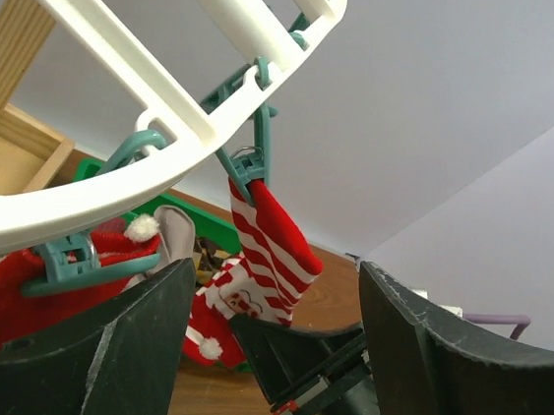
[request] Find the distance between point <538, 129> and the camera.
Options: 23.6 in | 16.7 in | 33.5 in
[reply] 33.5 in
[request] At what distance from the camera does point <151, 207> appear?
Options: 57.9 in | 88.6 in | 24.8 in | 37.9 in
[reply] 24.8 in
[request] Let me know the depth of point <440, 395>.
Options: 1.9 in | 2.7 in
[reply] 2.7 in
[request] Can you tell how much farther the camera is from point <483, 36> than from point <164, 159>?
Options: 36.5 in | 20.9 in | 11.9 in | 64.0 in
[reply] 20.9 in
[request] between point <335, 244> and point <111, 330> which is further from camera
Options: point <111, 330> | point <335, 244>
[reply] point <335, 244>
